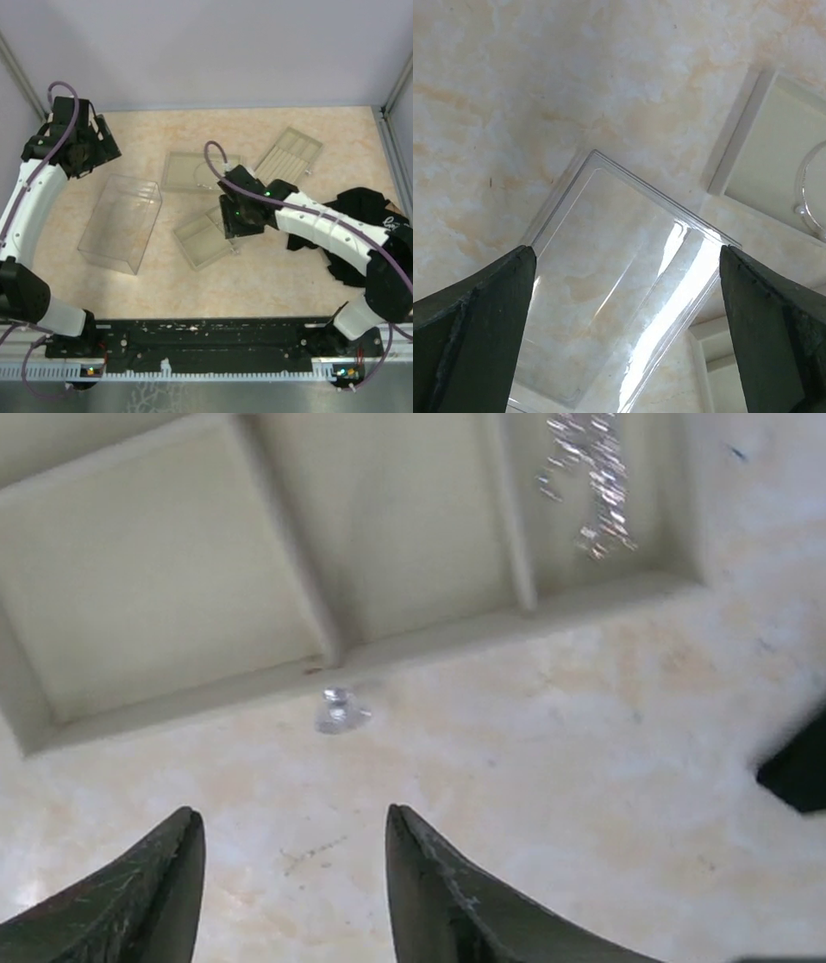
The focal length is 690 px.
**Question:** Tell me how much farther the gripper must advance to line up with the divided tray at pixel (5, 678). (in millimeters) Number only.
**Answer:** 103

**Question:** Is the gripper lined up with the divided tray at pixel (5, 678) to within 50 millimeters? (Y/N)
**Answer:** N

